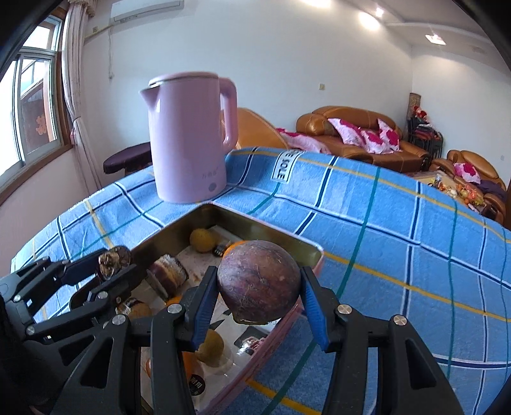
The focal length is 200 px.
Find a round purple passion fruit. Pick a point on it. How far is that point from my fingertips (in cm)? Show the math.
Where the fingertips would meet: pixel (259, 273), depth ~ 12.9 cm
Round purple passion fruit: pixel (259, 281), depth ~ 9.4 cm
Forward = object depth - fingertip depth = 9.4 - 12.9 = -3.5 cm
Right of the fingertips ~ 0.0 cm
Down from the fingertips ~ -0.6 cm
Distance = sqrt(forward**2 + right**2 + down**2) = sqrt((-3.5)**2 + 0.0**2 + (-0.6)**2) = 3.6 cm
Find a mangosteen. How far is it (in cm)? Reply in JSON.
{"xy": [112, 260], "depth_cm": 12.1}
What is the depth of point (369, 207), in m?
0.252
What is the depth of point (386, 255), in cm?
20.5
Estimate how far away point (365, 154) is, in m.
1.665
